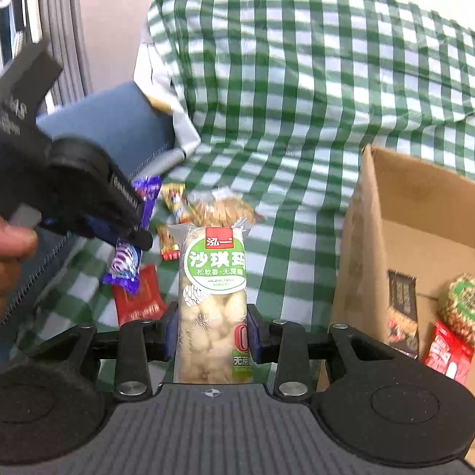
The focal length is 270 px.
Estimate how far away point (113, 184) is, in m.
0.152
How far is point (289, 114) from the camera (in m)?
0.504
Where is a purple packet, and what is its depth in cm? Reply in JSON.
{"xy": [123, 273], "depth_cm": 23.6}
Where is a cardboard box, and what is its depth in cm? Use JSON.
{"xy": [419, 220], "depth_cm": 31.2}
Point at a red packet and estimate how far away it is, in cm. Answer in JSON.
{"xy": [143, 306], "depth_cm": 27.4}
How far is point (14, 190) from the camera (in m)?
0.121
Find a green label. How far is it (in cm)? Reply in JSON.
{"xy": [216, 271], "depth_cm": 13.8}
